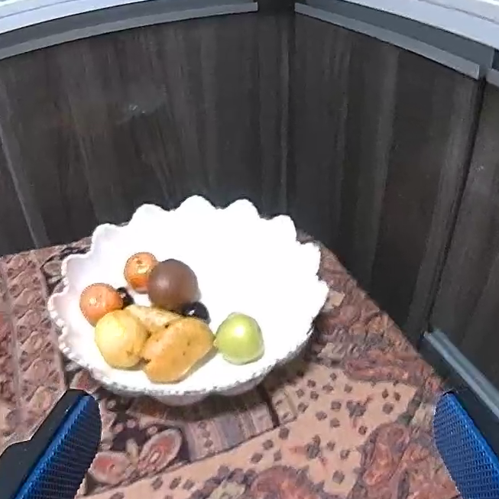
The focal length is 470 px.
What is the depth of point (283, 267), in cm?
52.3
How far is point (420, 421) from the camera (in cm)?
40.4
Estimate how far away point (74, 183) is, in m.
0.661
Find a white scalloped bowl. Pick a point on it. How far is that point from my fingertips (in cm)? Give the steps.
Where the fingertips would meet: pixel (271, 391), depth ≈ 12.9 cm
White scalloped bowl: pixel (260, 256), depth ≈ 54.5 cm
Ahead = object depth - fingertip depth = 54.5 - 12.9 = 41.6 cm
Right of the fingertips ≈ -0.9 cm
Down from the fingertips ≈ -4.1 cm
Straight-line distance = sqrt(ahead^2 + right^2 + down^2) = sqrt(41.6^2 + (-0.9)^2 + (-4.1)^2) = 41.8 cm
